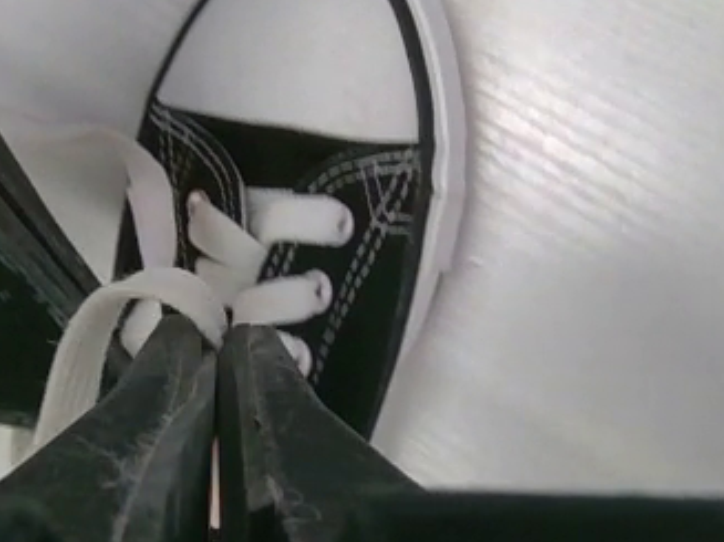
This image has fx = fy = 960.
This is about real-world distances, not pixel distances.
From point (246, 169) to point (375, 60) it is 40 millimeters.
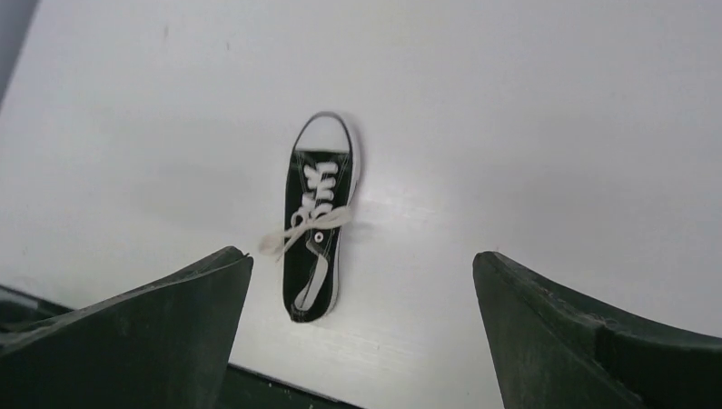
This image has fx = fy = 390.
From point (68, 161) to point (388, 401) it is 576 millimeters.
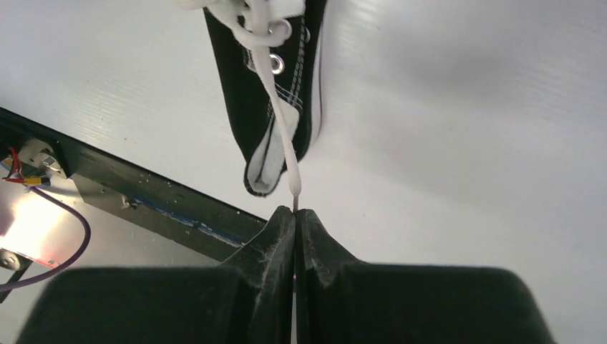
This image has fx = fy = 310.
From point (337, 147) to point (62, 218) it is 554 millimeters.
